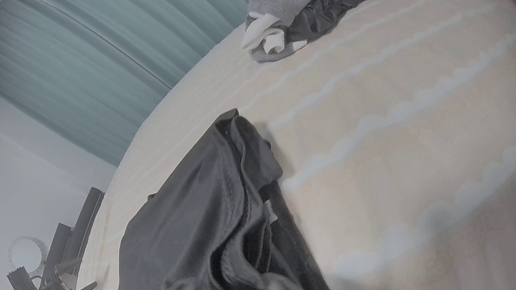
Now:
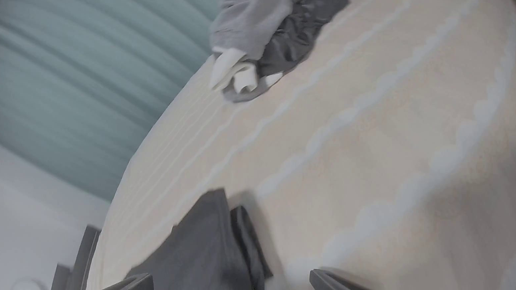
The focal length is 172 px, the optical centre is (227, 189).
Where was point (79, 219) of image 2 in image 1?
[83, 181]
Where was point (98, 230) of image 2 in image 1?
[102, 192]
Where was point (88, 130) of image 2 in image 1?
[104, 92]
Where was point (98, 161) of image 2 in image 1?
[110, 123]
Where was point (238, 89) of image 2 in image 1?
[267, 50]
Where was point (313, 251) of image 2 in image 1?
[324, 151]
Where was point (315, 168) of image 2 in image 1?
[328, 100]
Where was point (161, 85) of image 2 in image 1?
[183, 53]
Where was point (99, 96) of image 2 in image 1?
[118, 58]
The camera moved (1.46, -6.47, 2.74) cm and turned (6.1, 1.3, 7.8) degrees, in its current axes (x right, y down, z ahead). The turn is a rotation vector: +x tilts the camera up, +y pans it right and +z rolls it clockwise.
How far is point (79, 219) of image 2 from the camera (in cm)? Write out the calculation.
In image 1: (83, 181)
Lens distortion: too large to triangulate
Depth ~ 187.8 cm
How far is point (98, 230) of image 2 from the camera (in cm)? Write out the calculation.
In image 1: (102, 192)
Lens distortion: too large to triangulate
Depth ~ 204.3 cm
